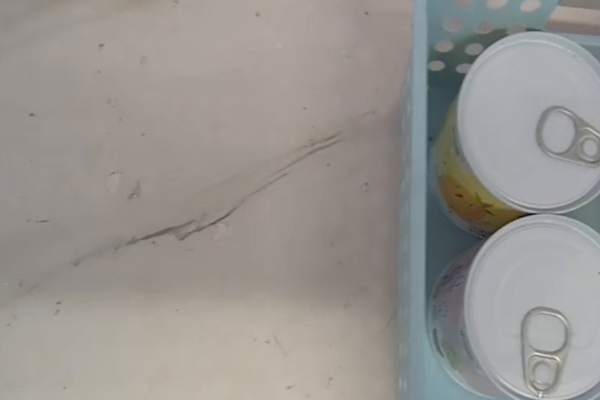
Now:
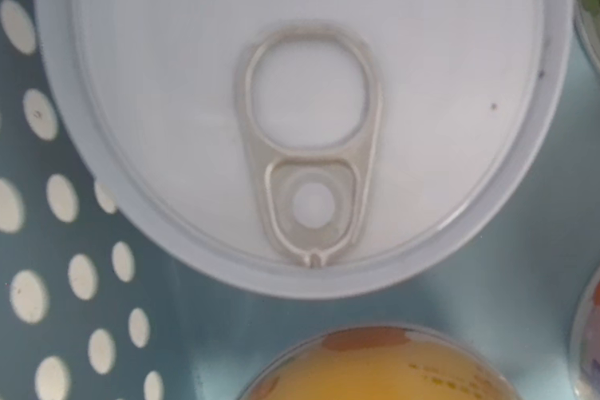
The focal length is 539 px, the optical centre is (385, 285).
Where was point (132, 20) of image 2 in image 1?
[492, 297]
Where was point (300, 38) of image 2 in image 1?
[545, 313]
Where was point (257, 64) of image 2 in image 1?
[529, 319]
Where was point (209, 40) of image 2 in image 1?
[515, 308]
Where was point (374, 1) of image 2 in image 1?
[571, 306]
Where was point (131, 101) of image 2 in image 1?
[485, 323]
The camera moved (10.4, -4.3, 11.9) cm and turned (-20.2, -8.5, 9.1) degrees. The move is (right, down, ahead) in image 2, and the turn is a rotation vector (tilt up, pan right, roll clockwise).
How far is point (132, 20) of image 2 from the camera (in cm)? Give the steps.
Same point in image 1: (492, 297)
Lens distortion: small, but non-square pixels can throw off triangulation
Depth: about 7.7 cm
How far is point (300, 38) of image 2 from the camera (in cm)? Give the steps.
Same point in image 1: (545, 313)
Lens distortion: small, but non-square pixels can throw off triangulation
Depth: about 7.9 cm
